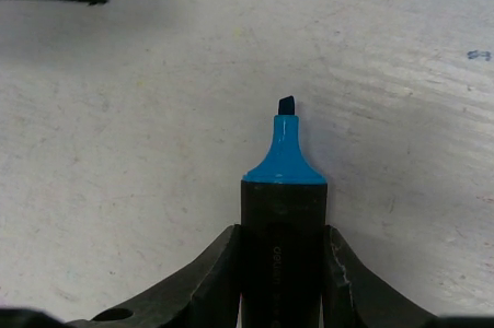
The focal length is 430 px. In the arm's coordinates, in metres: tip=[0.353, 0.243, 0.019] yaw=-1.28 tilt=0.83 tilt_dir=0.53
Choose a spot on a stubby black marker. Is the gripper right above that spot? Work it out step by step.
Stubby black marker: pixel (283, 201)
Going straight down, the gripper lands at: (283, 238)
Gap right in the picture ≈ 0.004 m
Gap up in the picture ≈ 0.016 m
Picture right, in the arm's axes = (cos(yaw), sin(yaw)) = (cos(-1.28), sin(-1.28)) = (0.287, -0.958)
Picture up, in the arm's axes = (-sin(yaw), cos(yaw)) = (0.958, 0.287)
Move = gap right * picture right + gap up * picture up = 0.004 * (0.287, -0.958) + 0.016 * (0.958, 0.287) = (0.016, 0.001) m
Goal = tip + move = (0.353, 0.243) + (0.016, 0.001) = (0.369, 0.244) m
Distance to move = sqrt(0.016^2 + 0.001^2) = 0.016 m
Lined up (within 0.02 m)? 0.016 < 0.02, so yes
